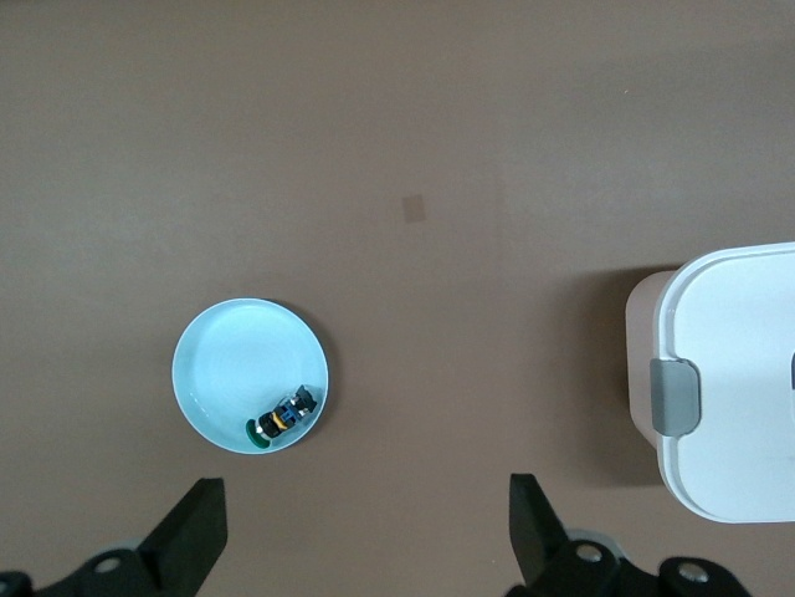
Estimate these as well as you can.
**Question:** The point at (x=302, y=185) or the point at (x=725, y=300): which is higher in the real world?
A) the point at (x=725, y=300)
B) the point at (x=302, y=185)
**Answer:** A) the point at (x=725, y=300)

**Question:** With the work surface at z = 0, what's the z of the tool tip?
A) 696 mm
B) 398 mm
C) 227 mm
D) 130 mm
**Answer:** B) 398 mm

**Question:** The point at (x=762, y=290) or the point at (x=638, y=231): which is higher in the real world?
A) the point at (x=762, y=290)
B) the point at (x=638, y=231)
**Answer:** A) the point at (x=762, y=290)

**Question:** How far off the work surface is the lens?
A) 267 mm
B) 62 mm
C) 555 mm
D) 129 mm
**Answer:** C) 555 mm

